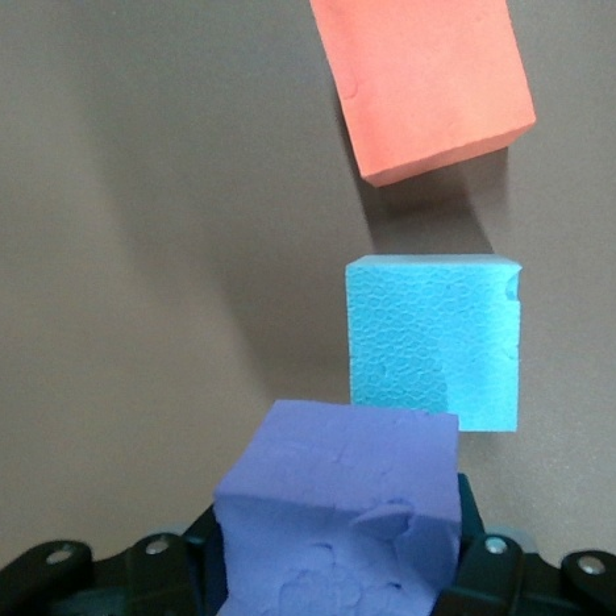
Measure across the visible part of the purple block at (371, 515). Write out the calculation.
Actual span: about 5.8 cm
Endpoints: (217, 515), (460, 515)
Span in pixels = 460 - 217 = 243 px
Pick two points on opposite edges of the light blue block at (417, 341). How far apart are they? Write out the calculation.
Actual span: about 5.7 cm
Endpoints: (350, 341), (518, 343)
Span in pixels = sqrt((518 - 350)^2 + (343 - 341)^2) = 168 px
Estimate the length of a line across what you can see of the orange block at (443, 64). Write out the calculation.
Actual span: about 5.7 cm
Endpoints: (339, 95), (516, 43)
Span in pixels = sqrt((516 - 339)^2 + (95 - 43)^2) = 184 px
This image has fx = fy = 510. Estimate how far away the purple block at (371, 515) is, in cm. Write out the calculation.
Distance = focal length * actual span / span in pixels = 510 * 5.8 / 243 = 12.2 cm
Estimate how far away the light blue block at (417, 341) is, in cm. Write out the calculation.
Distance = focal length * actual span / span in pixels = 510 * 5.7 / 168 = 17.3 cm
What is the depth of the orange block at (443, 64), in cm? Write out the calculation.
Distance = focal length * actual span / span in pixels = 510 * 5.7 / 184 = 15.8 cm
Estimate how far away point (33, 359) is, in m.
0.26
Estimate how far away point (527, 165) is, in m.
0.22
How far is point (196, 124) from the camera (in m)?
0.23
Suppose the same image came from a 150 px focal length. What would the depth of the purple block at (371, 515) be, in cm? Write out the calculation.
Distance = focal length * actual span / span in pixels = 150 * 5.8 / 243 = 3.6 cm
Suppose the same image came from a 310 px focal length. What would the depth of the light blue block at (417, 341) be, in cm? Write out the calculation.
Distance = focal length * actual span / span in pixels = 310 * 5.7 / 168 = 10.5 cm
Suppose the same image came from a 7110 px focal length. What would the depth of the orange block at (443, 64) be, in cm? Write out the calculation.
Distance = focal length * actual span / span in pixels = 7110 * 5.7 / 184 = 220.3 cm
